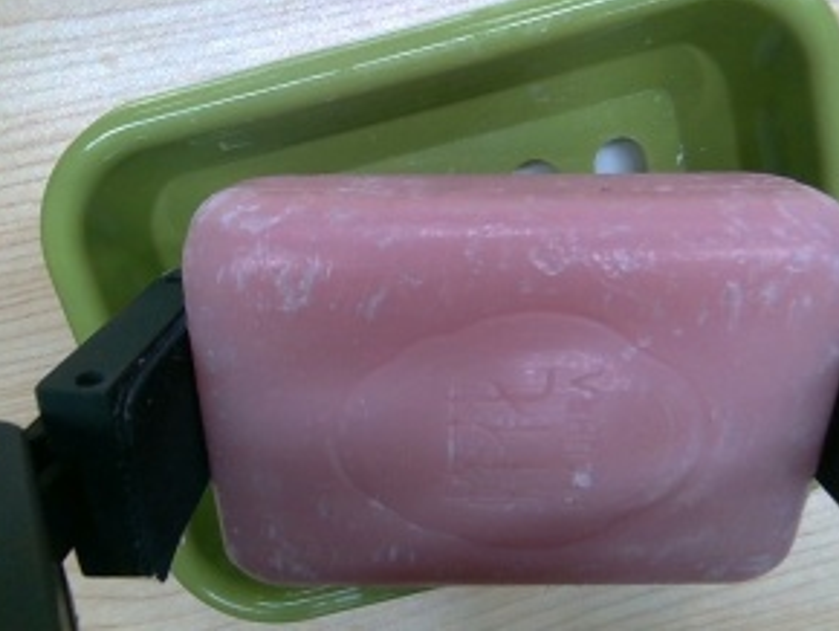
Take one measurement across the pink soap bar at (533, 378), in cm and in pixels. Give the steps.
True size ≈ 7.7 cm
Opposite edges: (201, 381), (838, 377)
Size in pixels = sqrt((838 - 201)^2 + (381 - 377)^2) = 637 px
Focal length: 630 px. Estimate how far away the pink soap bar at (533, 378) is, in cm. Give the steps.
Depth = focal length * true size / size in pixels = 630 * 7.7 / 637 = 7.6 cm
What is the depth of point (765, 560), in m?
0.083
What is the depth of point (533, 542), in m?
0.079
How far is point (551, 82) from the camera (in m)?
0.117
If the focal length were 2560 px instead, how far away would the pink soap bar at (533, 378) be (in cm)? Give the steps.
Depth = focal length * true size / size in pixels = 2560 * 7.7 / 637 = 30.9 cm
